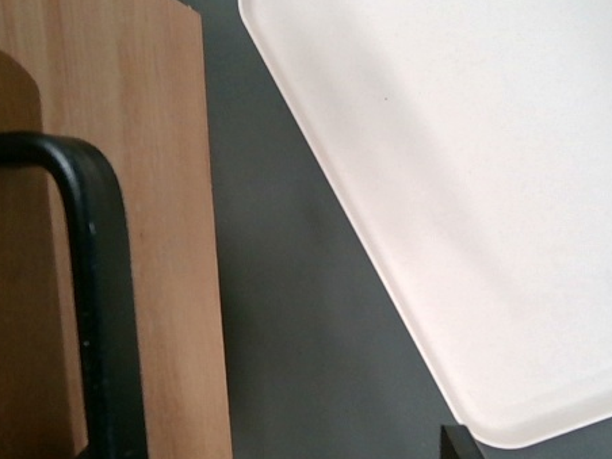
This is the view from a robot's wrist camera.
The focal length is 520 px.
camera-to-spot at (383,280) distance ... 36.8 centimeters
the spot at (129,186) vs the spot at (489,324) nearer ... the spot at (129,186)
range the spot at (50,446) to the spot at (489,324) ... 28.3 centimeters
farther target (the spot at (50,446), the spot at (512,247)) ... the spot at (512,247)
